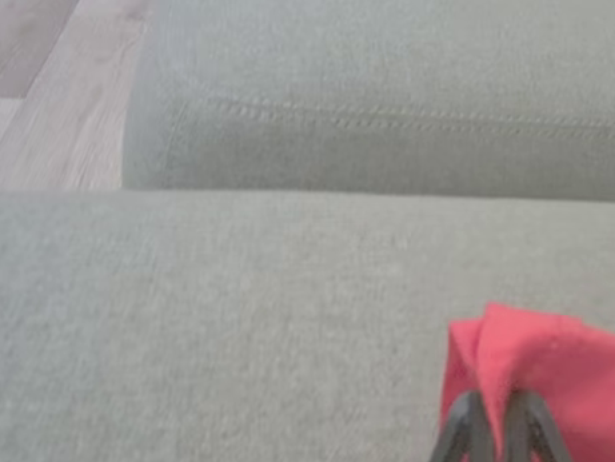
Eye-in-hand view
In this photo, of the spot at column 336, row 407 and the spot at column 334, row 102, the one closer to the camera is the spot at column 336, row 407.
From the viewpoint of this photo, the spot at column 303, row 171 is 43.3 centimeters away.
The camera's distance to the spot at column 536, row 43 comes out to 47.3 centimeters.
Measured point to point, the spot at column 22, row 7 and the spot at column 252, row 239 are 128.4 centimeters apart.
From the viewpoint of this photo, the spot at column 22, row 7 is 139.5 centimeters away.
